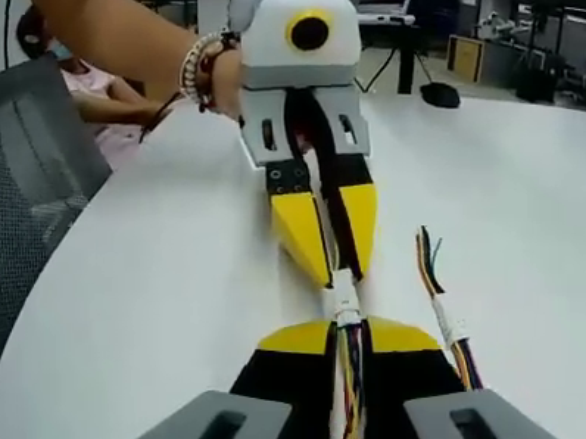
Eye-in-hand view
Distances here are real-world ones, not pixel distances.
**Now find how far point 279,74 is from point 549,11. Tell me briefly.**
Approximately 594 centimetres.

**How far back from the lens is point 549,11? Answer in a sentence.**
That's 291 centimetres.

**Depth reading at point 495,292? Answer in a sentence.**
I'd say 17 centimetres.

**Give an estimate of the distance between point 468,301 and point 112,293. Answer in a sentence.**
It comes to 23 centimetres.

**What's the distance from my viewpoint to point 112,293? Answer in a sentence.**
The camera is 19 centimetres from point 112,293.

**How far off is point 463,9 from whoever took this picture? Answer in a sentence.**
That's 409 centimetres.

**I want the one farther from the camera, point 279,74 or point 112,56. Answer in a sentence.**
My answer is point 112,56.

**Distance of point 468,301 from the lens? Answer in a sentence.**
The camera is 17 centimetres from point 468,301.

